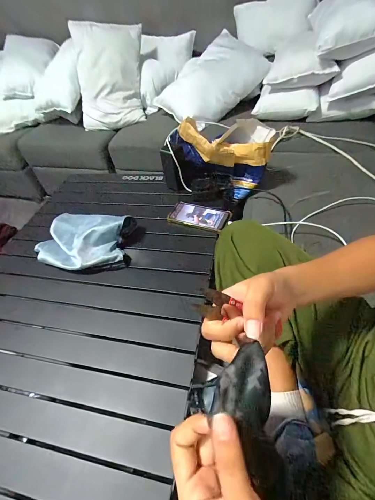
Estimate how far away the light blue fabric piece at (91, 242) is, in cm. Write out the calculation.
Edges: (33, 249), (126, 254)
Real size parallel to the image plane ≈ 23.7 cm
Size in pixels = √((126 - 33)² + (254 - 249)²) = 93 px
Focal length ≈ 250 px
Distance = focal length × real size / size in pixels = 250 × 23.7 / 93 = 63.7 cm
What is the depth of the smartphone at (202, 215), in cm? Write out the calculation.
Edges: (171, 211), (226, 222)
Real size parallel to the image plane ≈ 15.6 cm
Size in pixels = √((226 - 171)² + (222 - 211)²) = 56 px
Distance = focal length × real size / size in pixels = 250 × 15.6 / 56 = 69.6 cm
